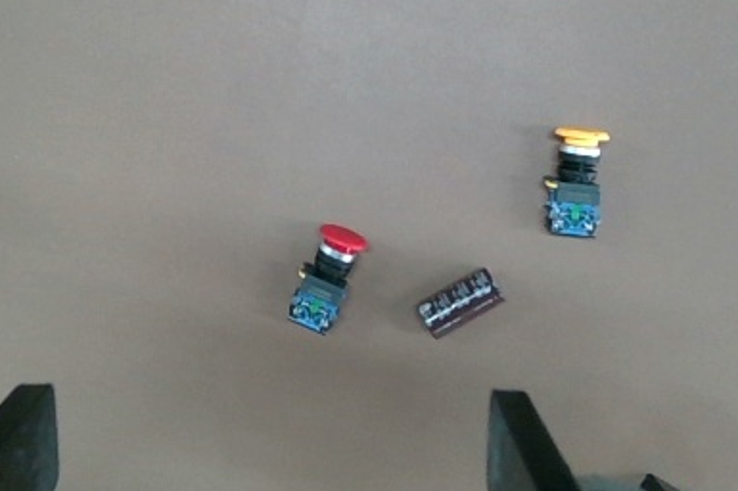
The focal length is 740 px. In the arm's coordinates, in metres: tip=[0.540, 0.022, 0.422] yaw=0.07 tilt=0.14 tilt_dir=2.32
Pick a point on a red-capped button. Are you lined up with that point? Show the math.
Red-capped button: at (344, 240)
Spot straight below the gripper: (356, 208)
Offset right in the image ≈ -0.009 m
Offset up in the image ≈ -0.021 m
Image right, in the arm's axes = (cos(yaw), sin(yaw)) = (cos(0.07), sin(0.07)) = (0.998, 0.070)
Image up, in the arm's axes = (-sin(yaw), cos(yaw)) = (-0.070, 0.998)
Move = offset right * image right + offset up * image up = -0.009 * (0.998, 0.070) + (-0.021) * (-0.070, 0.998) = (-0.008, -0.022) m
Target = tip + move = (0.540, 0.022) + (-0.008, -0.022) = (0.532, 0.000) m
Distance to move = sqrt((-0.008)^2 + (-0.022)^2) = 0.023 m
Lined up (within 0.02 m)? 0.023 >= 0.02, so no
